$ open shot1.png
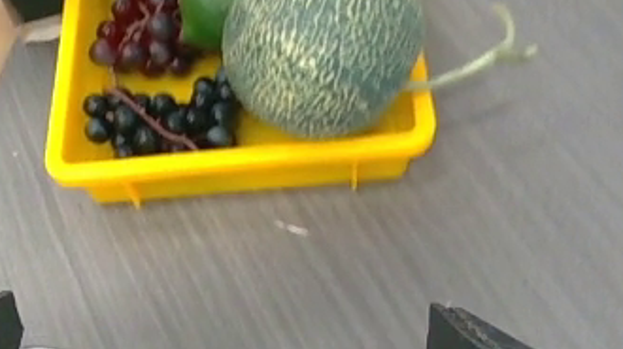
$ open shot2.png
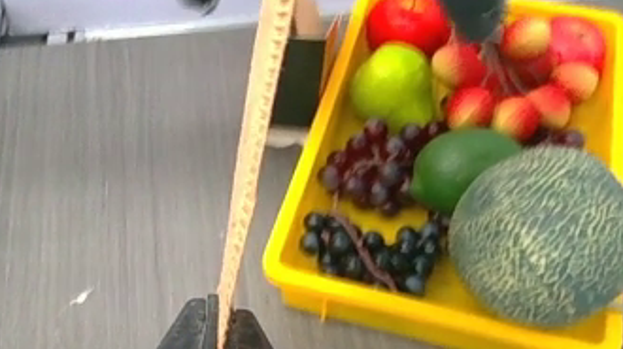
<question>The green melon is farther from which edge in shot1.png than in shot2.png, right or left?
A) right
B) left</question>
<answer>A) right</answer>
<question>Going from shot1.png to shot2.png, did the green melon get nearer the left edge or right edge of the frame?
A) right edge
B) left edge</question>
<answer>A) right edge</answer>
